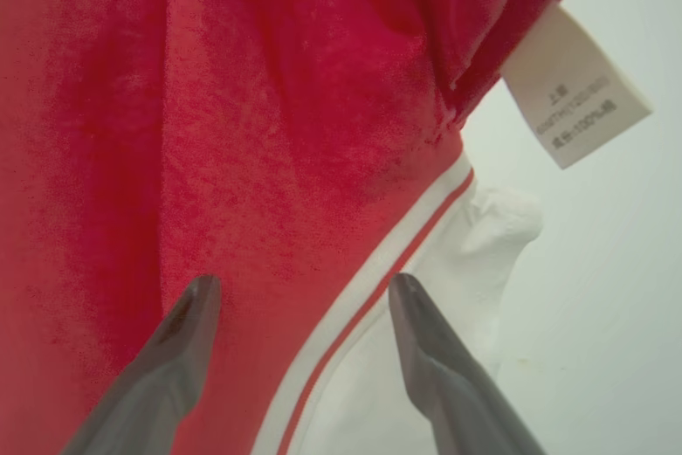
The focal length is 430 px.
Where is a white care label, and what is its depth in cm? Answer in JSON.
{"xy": [575, 99], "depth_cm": 12.3}
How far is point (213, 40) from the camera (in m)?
0.10
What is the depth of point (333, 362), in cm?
14.0
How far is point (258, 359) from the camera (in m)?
0.13
